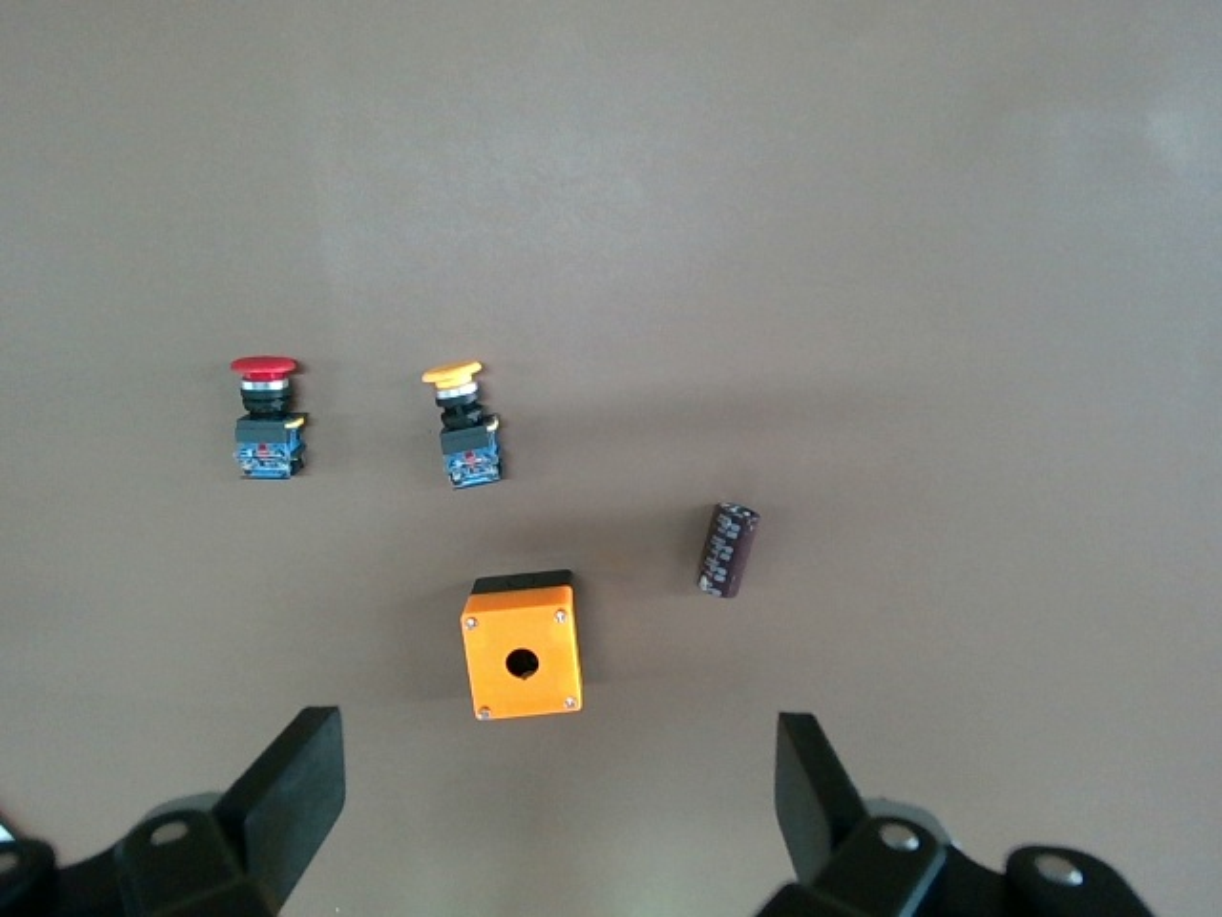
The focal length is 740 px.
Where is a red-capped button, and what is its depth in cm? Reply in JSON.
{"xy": [256, 367], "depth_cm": 47.0}
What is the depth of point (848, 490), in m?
0.53
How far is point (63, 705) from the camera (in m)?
0.55
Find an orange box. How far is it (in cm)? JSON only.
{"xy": [520, 621], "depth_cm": 48.2}
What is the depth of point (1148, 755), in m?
0.60
